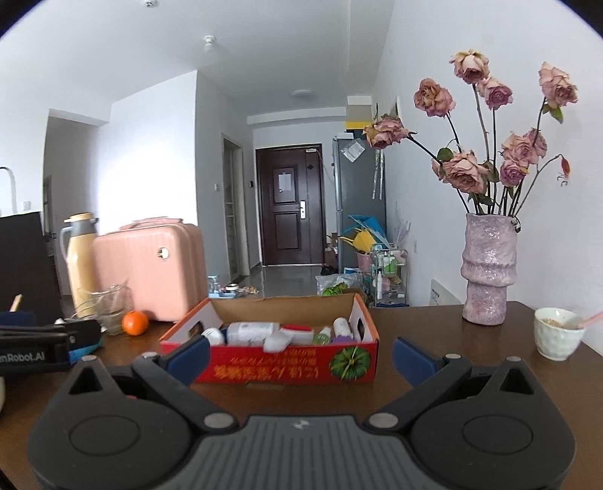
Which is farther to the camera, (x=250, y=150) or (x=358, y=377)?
(x=250, y=150)

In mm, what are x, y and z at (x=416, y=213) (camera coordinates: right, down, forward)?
(797, -409, 1830)

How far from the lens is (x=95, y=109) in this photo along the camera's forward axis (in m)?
2.340

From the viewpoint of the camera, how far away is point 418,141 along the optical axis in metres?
1.576

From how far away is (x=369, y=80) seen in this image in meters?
2.771

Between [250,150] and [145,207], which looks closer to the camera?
[145,207]

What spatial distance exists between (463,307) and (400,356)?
58.5 cm

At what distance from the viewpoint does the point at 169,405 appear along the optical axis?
60 millimetres

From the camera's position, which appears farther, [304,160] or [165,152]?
[304,160]

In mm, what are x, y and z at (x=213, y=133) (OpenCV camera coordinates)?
(-1106, -1710, 3052)

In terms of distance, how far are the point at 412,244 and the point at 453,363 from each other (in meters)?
2.071

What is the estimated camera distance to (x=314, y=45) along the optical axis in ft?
7.050

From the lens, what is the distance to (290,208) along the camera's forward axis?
4867mm

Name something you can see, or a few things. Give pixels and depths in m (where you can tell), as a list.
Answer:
- small green bottle [322,337]: 0.483 m
- white cup [558,334]

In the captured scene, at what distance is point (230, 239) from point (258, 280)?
73.8 centimetres

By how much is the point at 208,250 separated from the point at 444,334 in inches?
117.11

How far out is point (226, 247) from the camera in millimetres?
3652

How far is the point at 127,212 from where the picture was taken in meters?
2.873
